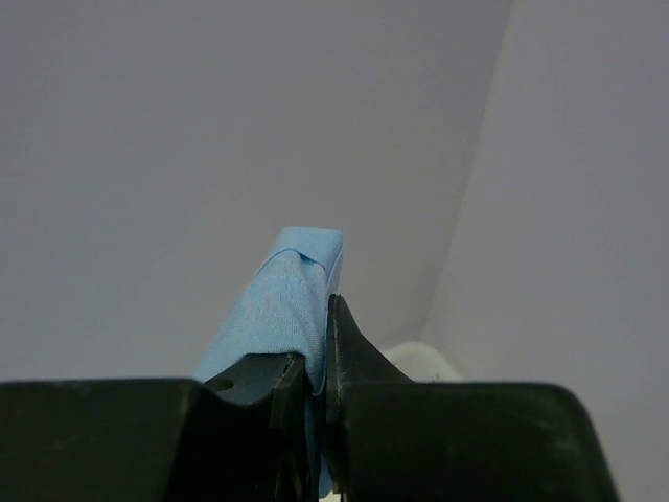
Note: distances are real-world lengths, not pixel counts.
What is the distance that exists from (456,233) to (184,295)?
275 millimetres

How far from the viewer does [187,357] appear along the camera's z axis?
382 millimetres

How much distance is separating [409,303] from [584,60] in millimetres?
311

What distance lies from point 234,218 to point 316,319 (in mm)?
205

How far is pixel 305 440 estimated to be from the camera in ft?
0.28

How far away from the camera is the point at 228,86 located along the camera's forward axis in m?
0.24

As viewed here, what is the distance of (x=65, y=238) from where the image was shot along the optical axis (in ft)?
0.84

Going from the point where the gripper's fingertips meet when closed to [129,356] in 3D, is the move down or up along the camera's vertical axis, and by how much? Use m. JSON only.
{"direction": "down", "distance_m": 0.067}

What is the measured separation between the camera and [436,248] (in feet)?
1.46

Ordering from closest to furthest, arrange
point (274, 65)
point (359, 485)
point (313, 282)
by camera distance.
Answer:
1. point (359, 485)
2. point (313, 282)
3. point (274, 65)

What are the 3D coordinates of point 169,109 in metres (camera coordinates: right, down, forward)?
(-0.094, -0.082, 0.233)

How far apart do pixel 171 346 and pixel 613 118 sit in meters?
0.37

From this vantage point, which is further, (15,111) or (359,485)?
(15,111)

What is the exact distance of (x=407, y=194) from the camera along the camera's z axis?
1.210 ft

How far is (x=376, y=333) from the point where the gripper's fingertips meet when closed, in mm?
373

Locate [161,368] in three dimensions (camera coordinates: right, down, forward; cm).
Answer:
(-16.0, 10.5, 37.6)

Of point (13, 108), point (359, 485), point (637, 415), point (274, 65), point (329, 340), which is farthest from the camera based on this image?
point (637, 415)

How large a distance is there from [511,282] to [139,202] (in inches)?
12.38

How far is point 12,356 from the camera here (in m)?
0.29

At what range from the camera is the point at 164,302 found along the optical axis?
326mm

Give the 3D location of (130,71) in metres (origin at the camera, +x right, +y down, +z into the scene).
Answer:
(-0.107, -0.094, 0.211)

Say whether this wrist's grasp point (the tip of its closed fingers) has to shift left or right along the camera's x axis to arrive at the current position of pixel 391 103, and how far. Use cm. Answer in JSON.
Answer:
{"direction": "right", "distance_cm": 4.4}

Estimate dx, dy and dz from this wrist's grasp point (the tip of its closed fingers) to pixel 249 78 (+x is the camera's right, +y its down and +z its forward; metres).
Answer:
(-0.046, -0.121, 0.090)

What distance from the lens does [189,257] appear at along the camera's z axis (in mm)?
309

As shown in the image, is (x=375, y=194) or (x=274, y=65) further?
(x=375, y=194)

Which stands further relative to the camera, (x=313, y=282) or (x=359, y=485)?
(x=313, y=282)

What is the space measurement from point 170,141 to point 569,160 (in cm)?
26.4
